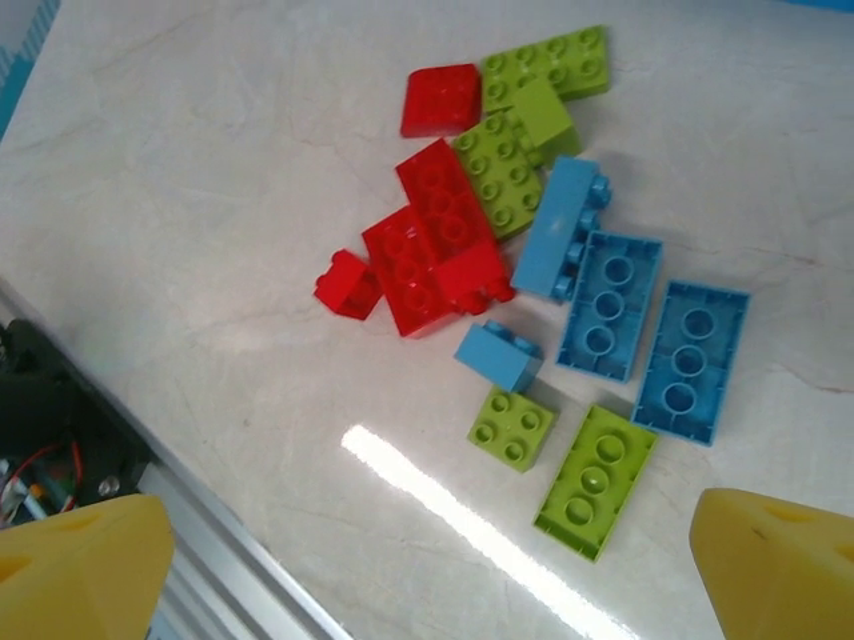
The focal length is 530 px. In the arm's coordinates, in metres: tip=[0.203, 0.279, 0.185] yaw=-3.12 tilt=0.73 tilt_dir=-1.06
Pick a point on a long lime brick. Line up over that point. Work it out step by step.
Long lime brick: at (597, 482)
Spot straight below the gripper: (566, 450)
Offset right in the picture ≈ 0.013 m
Offset up in the picture ≈ -0.013 m
Picture right, in the arm's axes = (cos(yaw), sin(yaw)) = (cos(-3.12), sin(-3.12)) = (-1.000, -0.022)
Picture up, in the arm's axes = (-sin(yaw), cos(yaw)) = (0.022, -1.000)
Move = offset right * picture right + offset up * picture up = 0.013 * (-1.000, -0.022) + (-0.013) * (0.022, -1.000) = (-0.013, 0.013) m
Target = tip + move = (0.203, 0.279) + (-0.013, 0.013) = (0.190, 0.292) m
Distance to move = sqrt((-0.013)^2 + 0.013^2) = 0.018 m
Lined up already (within 0.02 m)? 0.018 < 0.02, so yes
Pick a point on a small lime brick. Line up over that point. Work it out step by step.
Small lime brick: at (514, 427)
Spot straight below the gripper: (566, 450)
Offset right in the picture ≈ -0.022 m
Offset up in the picture ≈ 0.011 m
Picture right, in the arm's axes = (cos(yaw), sin(yaw)) = (cos(-3.12), sin(-3.12)) = (-1.000, -0.022)
Picture up, in the arm's axes = (-sin(yaw), cos(yaw)) = (0.022, -1.000)
Move = offset right * picture right + offset up * picture up = -0.022 * (-1.000, -0.022) + 0.011 * (0.022, -1.000) = (0.022, -0.011) m
Target = tip + move = (0.203, 0.279) + (0.022, -0.011) = (0.225, 0.268) m
Distance to move = sqrt(0.022^2 + (-0.011)^2) = 0.025 m
Lined up already (within 0.02 m)? 0.025 >= 0.02, so no
